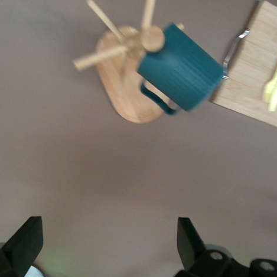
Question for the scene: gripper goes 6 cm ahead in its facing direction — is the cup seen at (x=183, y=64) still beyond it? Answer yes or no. yes
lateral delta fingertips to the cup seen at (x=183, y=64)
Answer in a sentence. Seen from the wrist camera, the cup seen at (x=183, y=64) is offset from the fingertips by 3.2 in right.
